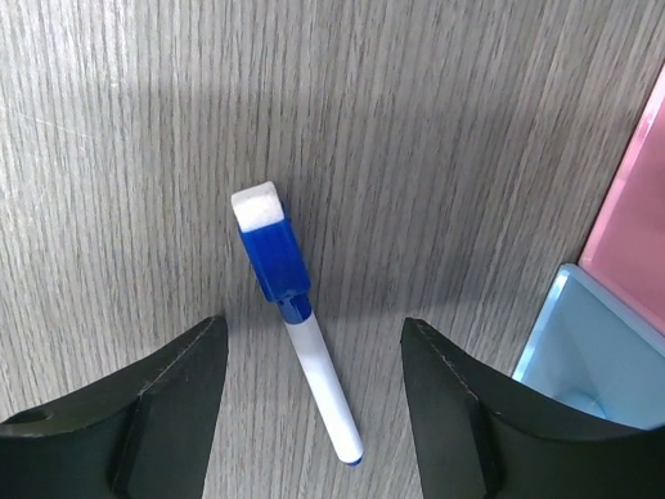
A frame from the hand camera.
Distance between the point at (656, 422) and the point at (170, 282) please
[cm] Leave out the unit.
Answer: 13.2
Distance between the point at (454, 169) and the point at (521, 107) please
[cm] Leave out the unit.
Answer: 2.3
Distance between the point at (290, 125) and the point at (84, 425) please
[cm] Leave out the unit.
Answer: 8.5
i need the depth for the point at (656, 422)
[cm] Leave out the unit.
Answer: 12.5
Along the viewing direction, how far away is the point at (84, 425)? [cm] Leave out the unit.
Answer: 6.5
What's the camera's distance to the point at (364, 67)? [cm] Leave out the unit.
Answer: 12.3
